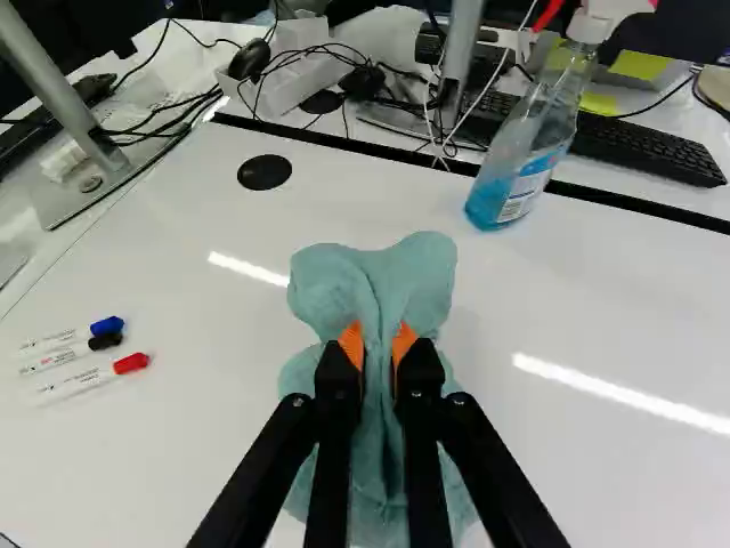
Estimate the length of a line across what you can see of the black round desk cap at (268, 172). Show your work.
True span: about 9.1 cm
Opposite edges: (237, 172), (291, 172)
Span in pixels = 291 - 237 = 54 px
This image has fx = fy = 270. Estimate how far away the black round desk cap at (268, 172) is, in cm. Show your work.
Depth = focal length * true span / span in pixels = 270 * 9.1 / 54 = 45.5 cm
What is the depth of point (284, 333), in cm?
31.7
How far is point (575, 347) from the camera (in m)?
0.308
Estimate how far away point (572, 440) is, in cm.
26.2
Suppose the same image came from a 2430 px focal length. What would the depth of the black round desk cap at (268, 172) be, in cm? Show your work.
Depth = focal length * true span / span in pixels = 2430 * 9.1 / 54 = 409.5 cm
